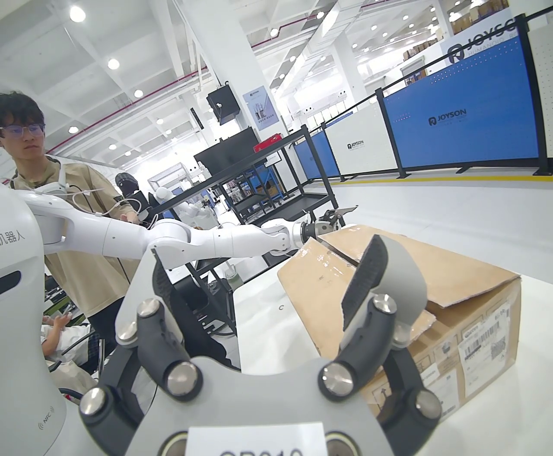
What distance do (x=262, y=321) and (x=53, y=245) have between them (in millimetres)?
519

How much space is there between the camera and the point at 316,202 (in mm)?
1025

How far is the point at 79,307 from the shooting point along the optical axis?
0.725m

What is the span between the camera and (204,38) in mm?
3127

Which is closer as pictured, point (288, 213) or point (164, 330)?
point (164, 330)

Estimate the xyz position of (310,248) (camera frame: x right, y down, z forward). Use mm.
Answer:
(92, 48, 484)

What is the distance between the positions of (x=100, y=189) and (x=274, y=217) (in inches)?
30.17

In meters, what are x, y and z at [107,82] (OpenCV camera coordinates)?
(-3.441, -3.100, 4.138)

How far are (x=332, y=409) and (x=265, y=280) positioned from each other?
723 mm

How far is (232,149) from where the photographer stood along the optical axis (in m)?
2.732

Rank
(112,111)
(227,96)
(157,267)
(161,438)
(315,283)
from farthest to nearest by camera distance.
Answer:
1. (112,111)
2. (227,96)
3. (315,283)
4. (157,267)
5. (161,438)

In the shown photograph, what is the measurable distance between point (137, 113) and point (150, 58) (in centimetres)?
120.3

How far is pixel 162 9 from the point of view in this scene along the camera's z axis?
328.0cm

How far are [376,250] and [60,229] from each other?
609 millimetres

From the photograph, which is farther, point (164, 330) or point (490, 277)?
point (490, 277)

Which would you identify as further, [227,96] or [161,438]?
[227,96]

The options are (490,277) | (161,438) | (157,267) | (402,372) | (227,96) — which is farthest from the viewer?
(227,96)

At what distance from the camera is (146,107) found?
469.9 centimetres

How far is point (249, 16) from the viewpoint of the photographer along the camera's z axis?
400.8 cm

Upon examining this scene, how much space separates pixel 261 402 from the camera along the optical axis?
54mm

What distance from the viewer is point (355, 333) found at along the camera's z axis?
71 mm

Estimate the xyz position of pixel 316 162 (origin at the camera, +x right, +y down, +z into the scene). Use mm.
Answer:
(218, -317, 1005)
